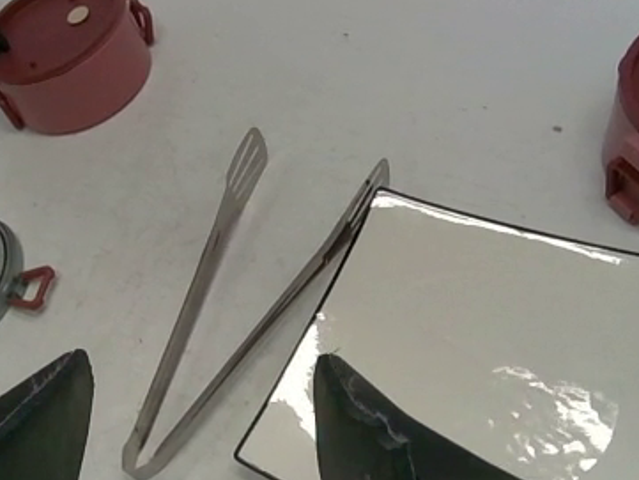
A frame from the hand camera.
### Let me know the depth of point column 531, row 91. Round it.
22 in

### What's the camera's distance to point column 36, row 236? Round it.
22 in

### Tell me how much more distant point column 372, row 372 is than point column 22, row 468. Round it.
13 in

